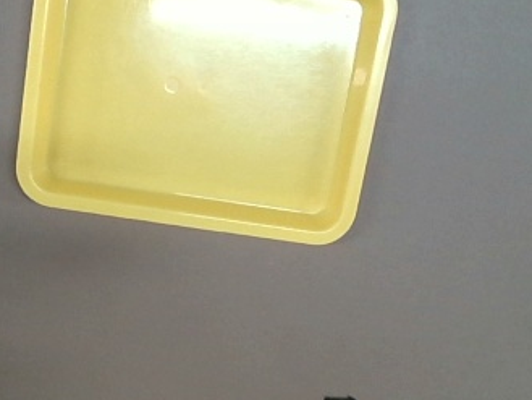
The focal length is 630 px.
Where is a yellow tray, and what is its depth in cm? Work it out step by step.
Location: (204, 83)
Opposite edges: (30, 58), (376, 113)
Size in the image = √((376 − 30)² + (113 − 58)²) = 350 px
Actual size ≈ 33.0 cm
Depth = focal length × actual size ÷ size in the image = 630 × 33.0 ÷ 350 = 59.4 cm
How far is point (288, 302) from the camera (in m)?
0.65
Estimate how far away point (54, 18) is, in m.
0.59
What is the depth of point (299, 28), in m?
0.60
